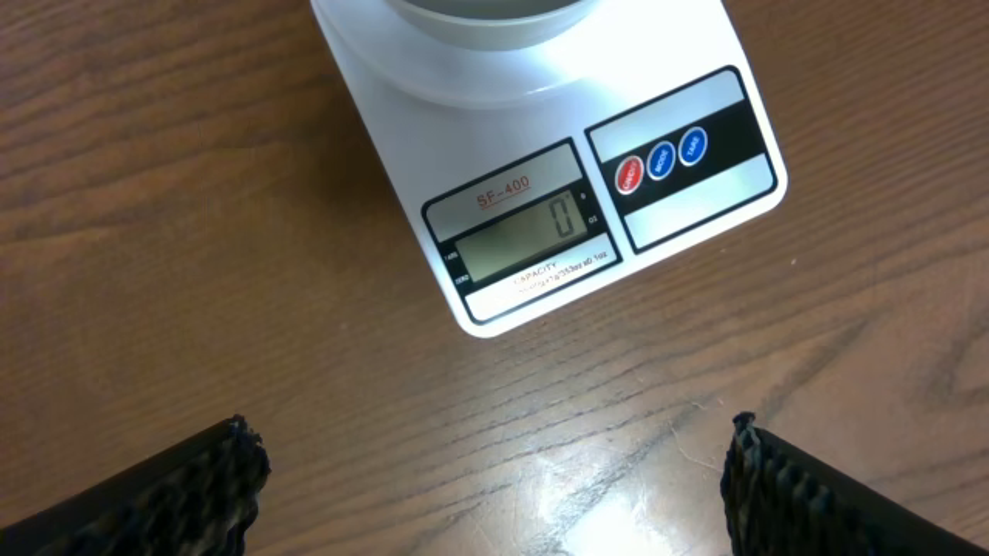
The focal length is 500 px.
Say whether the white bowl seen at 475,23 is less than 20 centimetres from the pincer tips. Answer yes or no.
yes
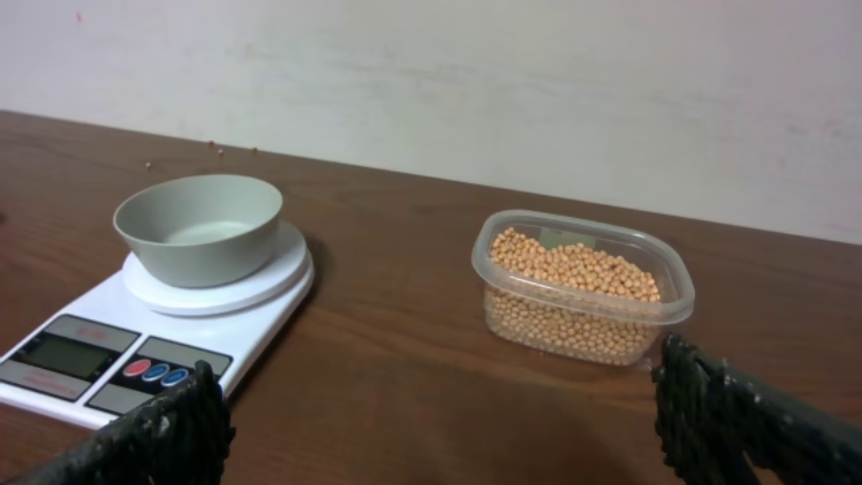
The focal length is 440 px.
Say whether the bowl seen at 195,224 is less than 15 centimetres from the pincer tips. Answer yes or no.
no
